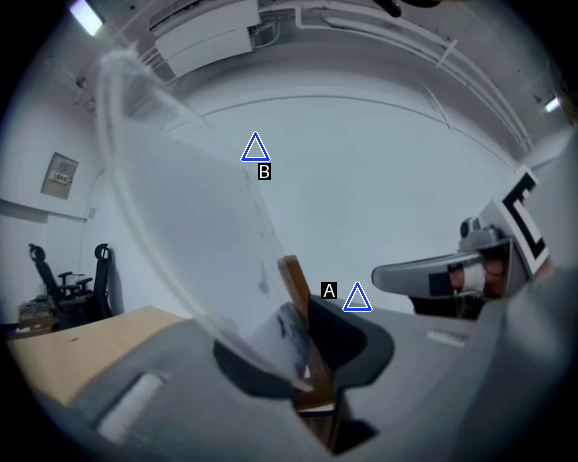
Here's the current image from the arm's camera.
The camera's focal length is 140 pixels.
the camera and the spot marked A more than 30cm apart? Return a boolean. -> True
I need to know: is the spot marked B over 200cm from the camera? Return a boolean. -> False
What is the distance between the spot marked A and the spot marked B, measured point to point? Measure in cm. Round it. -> 90cm
